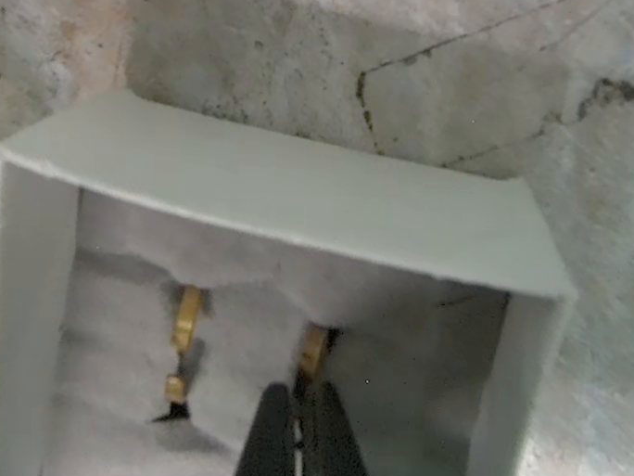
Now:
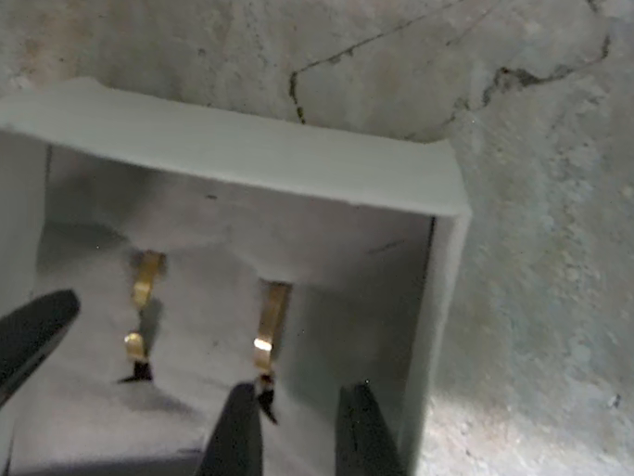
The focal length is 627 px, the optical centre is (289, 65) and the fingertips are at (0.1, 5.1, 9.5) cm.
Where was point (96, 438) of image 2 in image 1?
out of view
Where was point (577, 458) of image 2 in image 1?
out of view
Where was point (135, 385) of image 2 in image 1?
[172, 424]
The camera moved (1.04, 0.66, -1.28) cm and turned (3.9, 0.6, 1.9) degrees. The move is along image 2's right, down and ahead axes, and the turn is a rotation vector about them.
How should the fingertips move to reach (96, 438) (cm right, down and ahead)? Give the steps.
In image 1: out of view, so can't triangulate
Depth ≈ 11.3 cm
Right of the camera ≈ -3.5 cm
Down from the camera ≈ 6.3 cm
Offset = (right, down, depth) - fingertips = (-3.5, 6.3, 11.3) - (0.1, 5.1, 9.5) = (-3.6, 1.2, 1.8) cm
Would the fingertips close on that exact spot? no
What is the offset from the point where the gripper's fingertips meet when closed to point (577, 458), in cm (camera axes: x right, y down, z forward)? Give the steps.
In image 1: out of view, so can't triangulate
Depth ≈ 11.6 cm
Right of the camera ≈ 5.3 cm
Down from the camera ≈ 6.8 cm
Offset = (right, down, depth) - fingertips = (5.3, 6.8, 11.6) - (0.1, 5.1, 9.5) = (5.2, 1.7, 2.1) cm
Would the fingertips close on that exact spot? no
